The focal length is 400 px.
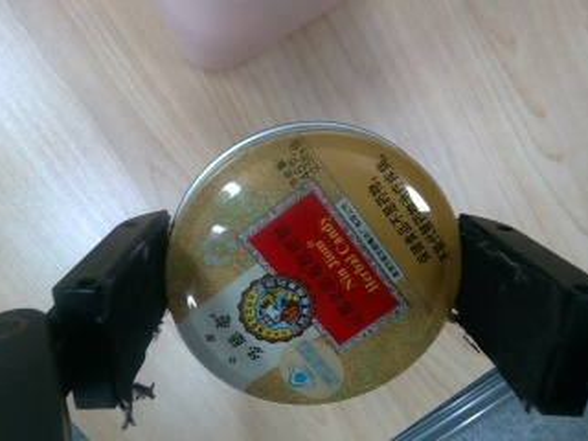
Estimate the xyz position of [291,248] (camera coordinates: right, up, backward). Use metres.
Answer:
(-0.001, -0.006, -0.085)

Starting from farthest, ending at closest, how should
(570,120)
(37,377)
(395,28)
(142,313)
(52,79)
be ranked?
(570,120) > (395,28) > (52,79) > (142,313) > (37,377)

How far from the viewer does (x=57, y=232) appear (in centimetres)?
21.3

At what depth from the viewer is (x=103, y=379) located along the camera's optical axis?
0.067 metres

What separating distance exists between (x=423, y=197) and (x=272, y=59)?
0.538 ft

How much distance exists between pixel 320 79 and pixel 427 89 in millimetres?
67

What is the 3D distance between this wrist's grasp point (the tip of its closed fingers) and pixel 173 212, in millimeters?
133

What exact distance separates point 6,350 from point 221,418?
0.229m

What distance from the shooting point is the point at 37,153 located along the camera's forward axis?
0.204 meters

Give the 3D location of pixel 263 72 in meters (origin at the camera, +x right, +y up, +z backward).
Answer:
(-0.017, 0.083, -0.222)

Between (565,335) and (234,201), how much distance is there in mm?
63

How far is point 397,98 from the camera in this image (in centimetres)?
24.2

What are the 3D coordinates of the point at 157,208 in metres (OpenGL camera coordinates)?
(-0.078, 0.007, -0.223)

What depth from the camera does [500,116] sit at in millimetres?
260

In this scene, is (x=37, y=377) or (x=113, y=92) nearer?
(x=37, y=377)

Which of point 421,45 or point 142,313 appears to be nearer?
point 142,313

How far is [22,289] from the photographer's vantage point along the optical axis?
0.215m

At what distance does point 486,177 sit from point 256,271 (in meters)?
0.227

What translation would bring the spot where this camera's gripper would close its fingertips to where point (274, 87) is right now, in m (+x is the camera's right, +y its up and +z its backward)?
(-0.013, 0.082, -0.112)

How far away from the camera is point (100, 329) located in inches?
2.54

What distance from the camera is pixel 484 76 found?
0.252m

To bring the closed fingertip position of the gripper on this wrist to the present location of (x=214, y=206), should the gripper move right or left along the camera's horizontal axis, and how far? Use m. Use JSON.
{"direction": "left", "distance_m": 0.019}

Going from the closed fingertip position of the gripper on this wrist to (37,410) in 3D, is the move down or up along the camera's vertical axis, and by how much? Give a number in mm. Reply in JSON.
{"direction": "down", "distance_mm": 16}

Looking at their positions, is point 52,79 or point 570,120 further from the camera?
point 570,120

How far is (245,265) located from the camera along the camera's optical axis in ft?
0.281

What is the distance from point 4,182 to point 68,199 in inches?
1.31

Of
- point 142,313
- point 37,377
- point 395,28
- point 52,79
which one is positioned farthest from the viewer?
point 395,28
